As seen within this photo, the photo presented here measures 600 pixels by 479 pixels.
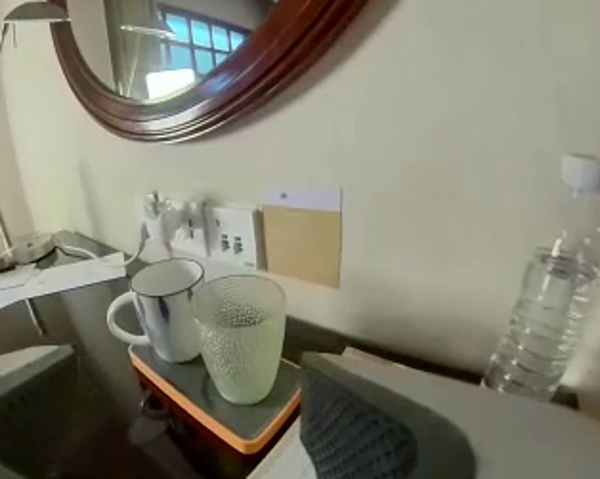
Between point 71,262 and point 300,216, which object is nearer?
point 300,216

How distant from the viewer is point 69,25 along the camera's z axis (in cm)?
39.6

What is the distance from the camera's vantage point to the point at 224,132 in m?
0.351

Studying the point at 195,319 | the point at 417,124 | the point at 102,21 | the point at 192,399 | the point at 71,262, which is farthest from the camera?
the point at 71,262

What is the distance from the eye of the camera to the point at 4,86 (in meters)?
0.699

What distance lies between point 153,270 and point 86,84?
0.447 meters

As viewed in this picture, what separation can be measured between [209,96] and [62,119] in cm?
58.0

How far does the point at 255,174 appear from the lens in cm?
35.5

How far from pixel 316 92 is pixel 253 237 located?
19.6cm

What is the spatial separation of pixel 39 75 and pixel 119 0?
52.2 cm

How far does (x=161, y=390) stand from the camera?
257 mm

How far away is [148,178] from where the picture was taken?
45.1 centimetres

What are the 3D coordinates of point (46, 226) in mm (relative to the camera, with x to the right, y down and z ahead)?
(-977, -33, 835)

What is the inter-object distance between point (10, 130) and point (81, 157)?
0.814 meters

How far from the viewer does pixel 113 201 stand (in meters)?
0.530

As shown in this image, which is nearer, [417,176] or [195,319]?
[195,319]

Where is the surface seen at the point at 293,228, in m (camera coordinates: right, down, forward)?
(-0.008, -0.014, 0.358)

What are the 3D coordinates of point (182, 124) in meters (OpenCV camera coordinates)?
(-0.151, -0.156, 0.344)

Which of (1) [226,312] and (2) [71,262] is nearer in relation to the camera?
(1) [226,312]

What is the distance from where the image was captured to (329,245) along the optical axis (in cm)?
34.5

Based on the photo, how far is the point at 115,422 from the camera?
8.40 inches

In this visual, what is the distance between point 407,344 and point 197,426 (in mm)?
242

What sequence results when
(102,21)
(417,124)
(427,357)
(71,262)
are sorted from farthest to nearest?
(71,262) > (102,21) > (427,357) > (417,124)
